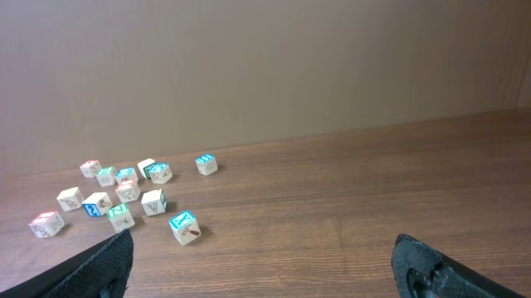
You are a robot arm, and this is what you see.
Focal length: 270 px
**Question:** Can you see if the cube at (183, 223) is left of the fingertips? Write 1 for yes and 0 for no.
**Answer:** 1

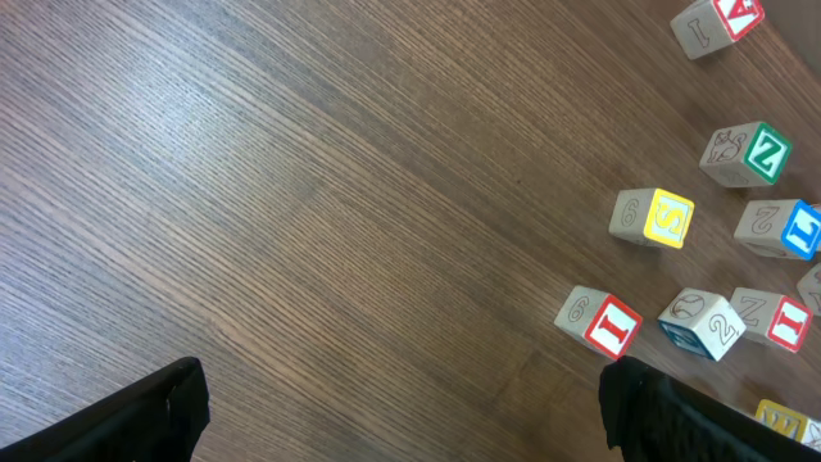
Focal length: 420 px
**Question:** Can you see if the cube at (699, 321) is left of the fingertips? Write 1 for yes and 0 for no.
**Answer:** 0

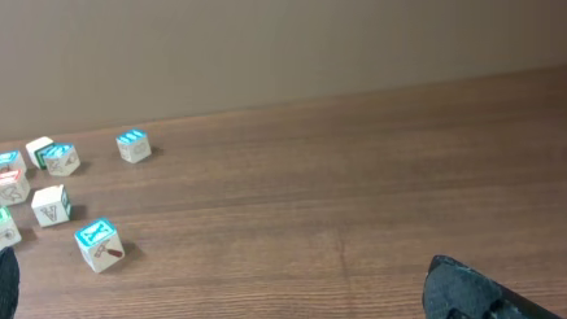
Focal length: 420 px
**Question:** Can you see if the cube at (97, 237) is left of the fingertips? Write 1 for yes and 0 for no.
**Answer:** 1

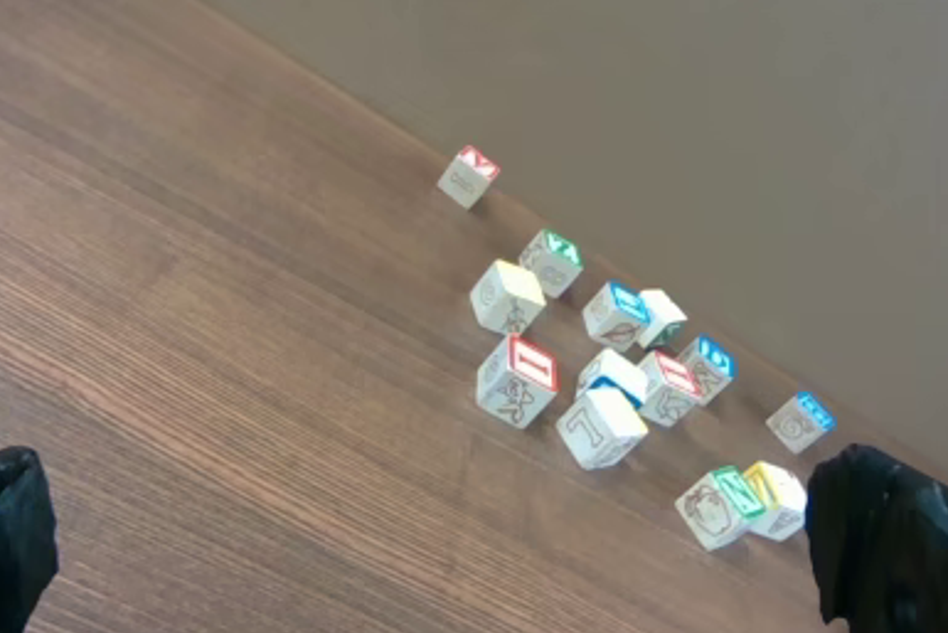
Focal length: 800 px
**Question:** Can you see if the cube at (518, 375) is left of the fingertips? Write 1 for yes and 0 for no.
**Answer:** 0

